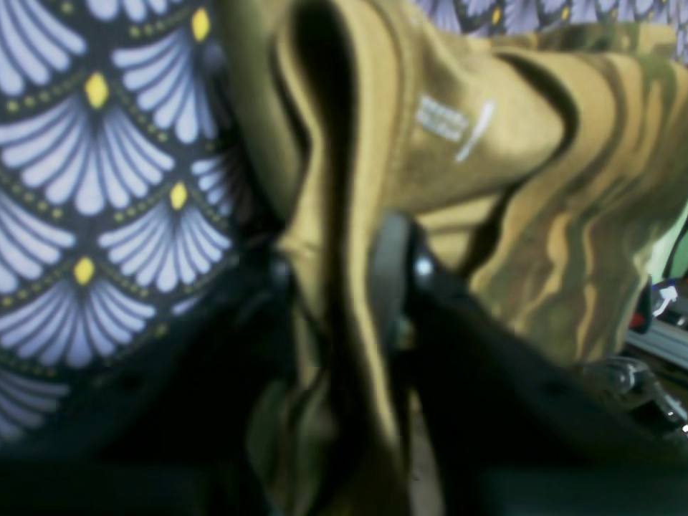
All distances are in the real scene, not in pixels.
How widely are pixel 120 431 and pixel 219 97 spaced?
0.233 ft

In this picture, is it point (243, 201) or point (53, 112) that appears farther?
point (243, 201)

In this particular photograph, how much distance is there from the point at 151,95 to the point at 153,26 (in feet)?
0.04

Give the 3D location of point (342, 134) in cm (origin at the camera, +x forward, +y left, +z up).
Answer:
(9.6, 0.1, 3.0)

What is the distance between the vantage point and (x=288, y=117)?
9.2 centimetres

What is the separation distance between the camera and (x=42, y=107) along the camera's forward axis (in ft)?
0.23

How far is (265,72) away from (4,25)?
0.151 ft

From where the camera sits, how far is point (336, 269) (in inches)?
4.05

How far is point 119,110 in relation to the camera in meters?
0.08

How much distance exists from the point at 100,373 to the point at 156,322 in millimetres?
17

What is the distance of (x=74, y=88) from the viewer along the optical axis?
0.244 feet

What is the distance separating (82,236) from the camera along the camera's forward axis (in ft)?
0.27

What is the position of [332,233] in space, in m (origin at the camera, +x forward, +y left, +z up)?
(0.101, 0.003, 0.006)

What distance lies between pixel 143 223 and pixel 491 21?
0.14 metres

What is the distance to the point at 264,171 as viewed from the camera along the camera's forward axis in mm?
96

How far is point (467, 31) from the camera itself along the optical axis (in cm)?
14.2

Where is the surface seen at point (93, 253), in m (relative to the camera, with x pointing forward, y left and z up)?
(0.085, 0.055, 0.001)

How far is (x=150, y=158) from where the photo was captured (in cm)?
8.7

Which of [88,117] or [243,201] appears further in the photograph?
[243,201]

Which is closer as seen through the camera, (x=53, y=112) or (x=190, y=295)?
(x=53, y=112)
